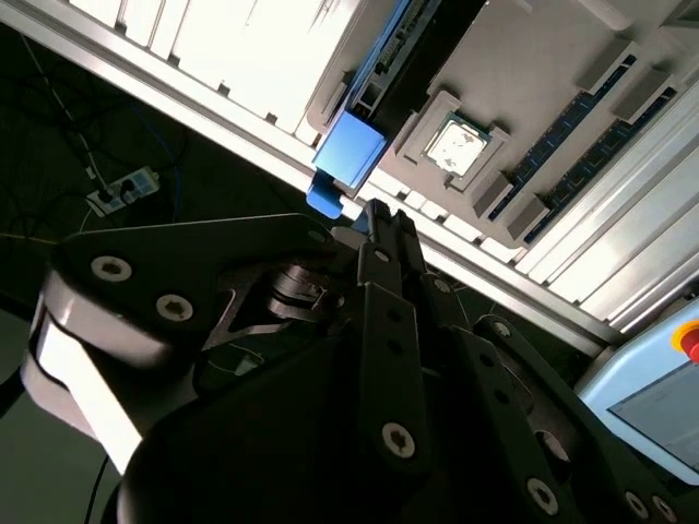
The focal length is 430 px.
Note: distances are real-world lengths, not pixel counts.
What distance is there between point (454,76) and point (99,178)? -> approx. 49.1 inches
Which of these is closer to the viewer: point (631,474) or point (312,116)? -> point (631,474)
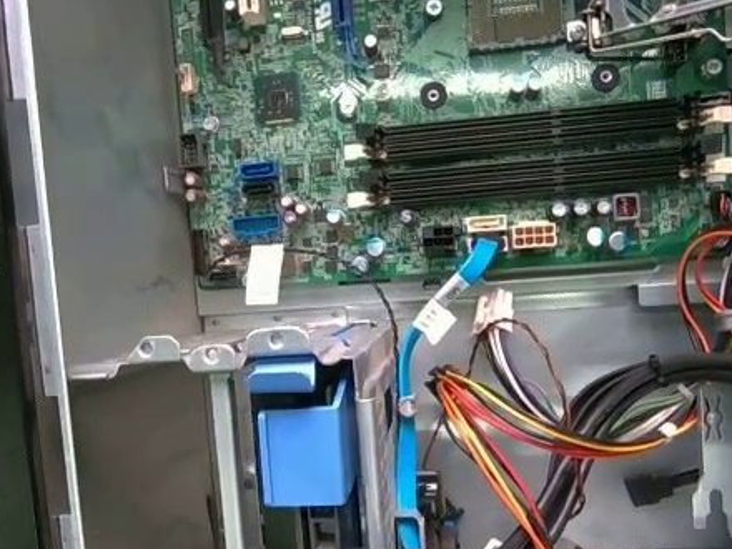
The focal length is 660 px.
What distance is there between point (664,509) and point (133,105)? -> approx. 11.9 inches
